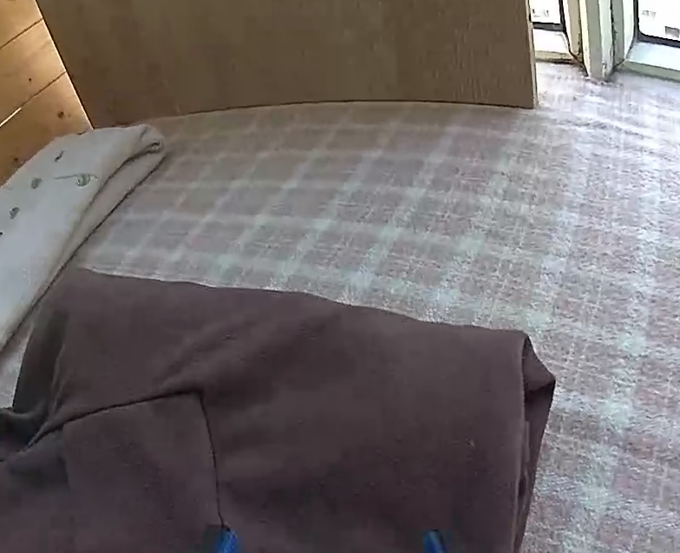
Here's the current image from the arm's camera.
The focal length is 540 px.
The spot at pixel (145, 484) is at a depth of 0.167m.
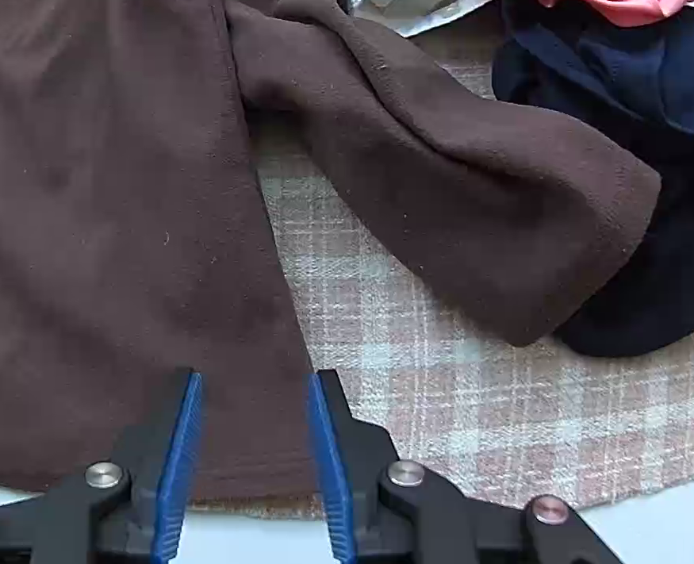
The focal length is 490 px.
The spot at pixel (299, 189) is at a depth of 0.220m.
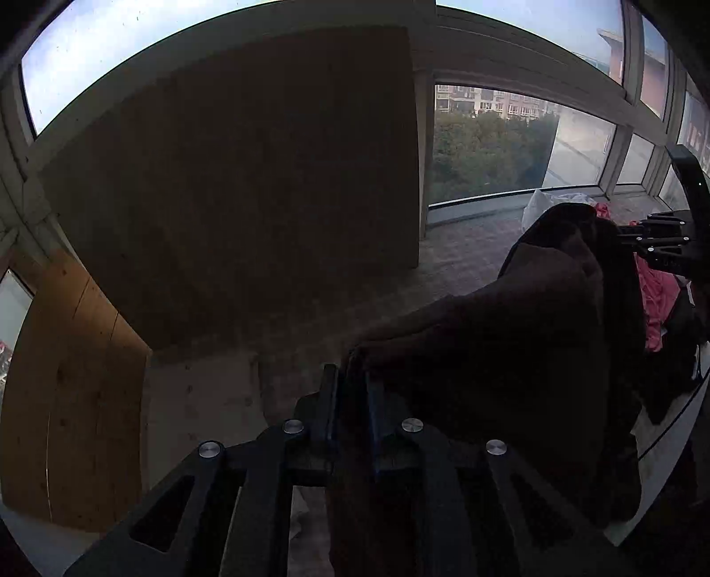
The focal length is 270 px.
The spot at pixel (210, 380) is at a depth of 0.327m.
